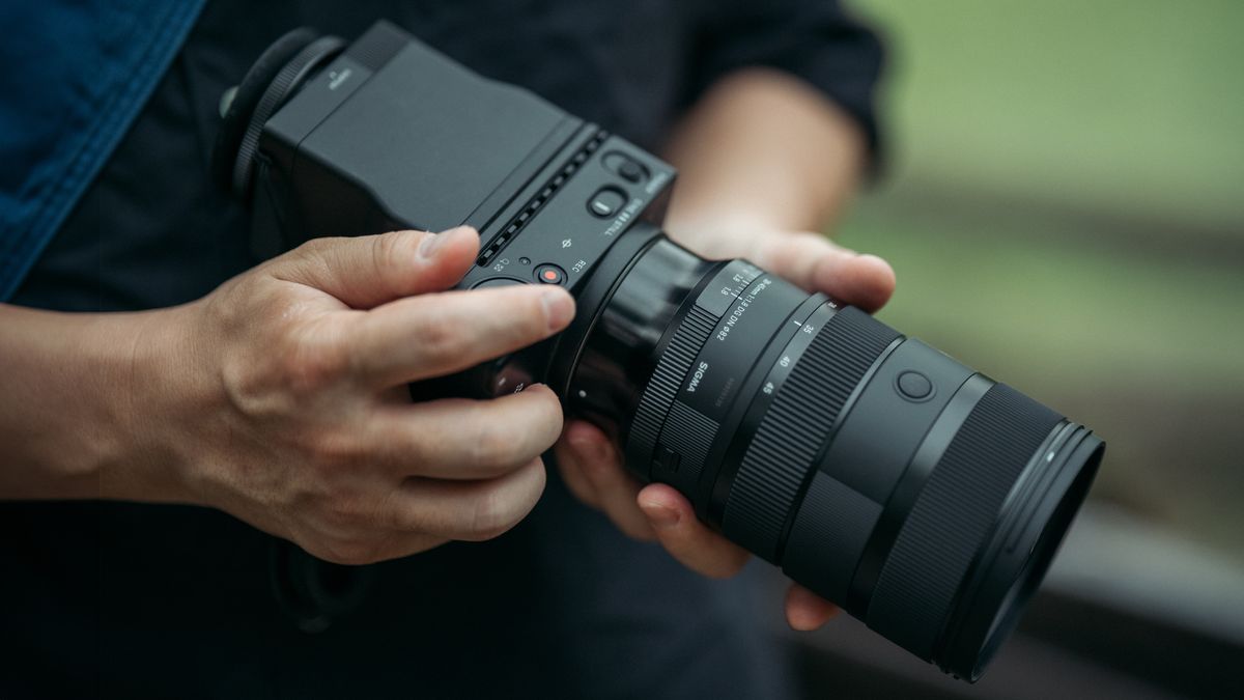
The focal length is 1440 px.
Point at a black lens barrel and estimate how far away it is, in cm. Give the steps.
Location: (841, 450)
Edges: (602, 308), (1043, 569)
Span in the image = sqrt((1043 - 602)^2 + (569 - 308)^2) = 512 px
Actual span: about 15.1 cm
Distance from the camera = focal length * actual span / span in the image = 1440 * 15.1 / 512 = 42.5 cm
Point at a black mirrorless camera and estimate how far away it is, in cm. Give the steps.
Location: (682, 340)
Edges: (259, 66), (1037, 577)
Span in the image = sqrt((1037 - 259)^2 + (577 - 66)^2) = 931 px
Actual span: about 27.8 cm
Distance from the camera = focal length * actual span / span in the image = 1440 * 27.8 / 931 = 43.0 cm
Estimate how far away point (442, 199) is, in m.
0.423
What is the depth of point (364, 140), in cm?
42.6
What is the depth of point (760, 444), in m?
0.429
